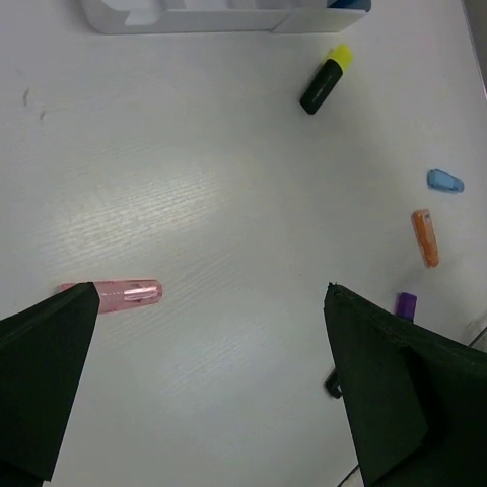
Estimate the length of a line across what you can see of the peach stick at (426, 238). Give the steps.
True size ≈ 8.9 cm
Edge pixels: (418, 210), (435, 267)
Size in pixels = √((435 − 418)² + (267 − 210)²) = 59 px
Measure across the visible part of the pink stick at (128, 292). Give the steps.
True size ≈ 2.3 cm
Edge pixels: (128, 280), (129, 308)
Size in pixels = √((129 − 128)² + (308 − 280)²) = 28 px
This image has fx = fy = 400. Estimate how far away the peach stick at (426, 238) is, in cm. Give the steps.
Distance = focal length × true size / size in pixels = 400 × 8.9 / 59 = 60.3 cm
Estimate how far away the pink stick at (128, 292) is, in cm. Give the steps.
Distance = focal length × true size / size in pixels = 400 × 2.3 / 28 = 32.9 cm
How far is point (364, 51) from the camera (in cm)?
53.4
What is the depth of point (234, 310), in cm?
39.3
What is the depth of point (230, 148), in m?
0.40
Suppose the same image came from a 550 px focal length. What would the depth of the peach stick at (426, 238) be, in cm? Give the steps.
Distance = focal length × true size / size in pixels = 550 × 8.9 / 59 = 83.0 cm
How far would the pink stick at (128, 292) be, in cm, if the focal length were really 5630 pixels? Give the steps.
Distance = focal length × true size / size in pixels = 5630 × 2.3 / 28 = 462.5 cm
